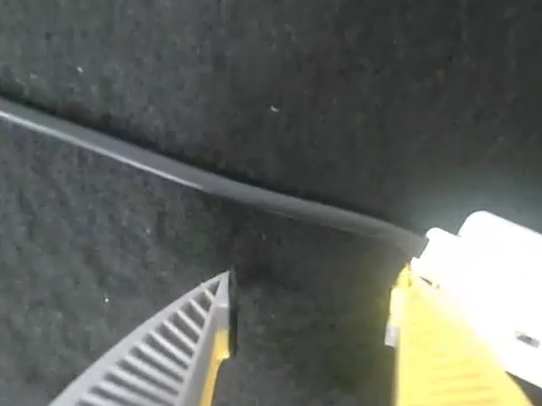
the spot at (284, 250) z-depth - 5.2 inches.
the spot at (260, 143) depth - 5.0 inches.
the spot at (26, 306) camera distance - 5.5 inches.
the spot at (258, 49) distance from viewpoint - 4.9 inches.
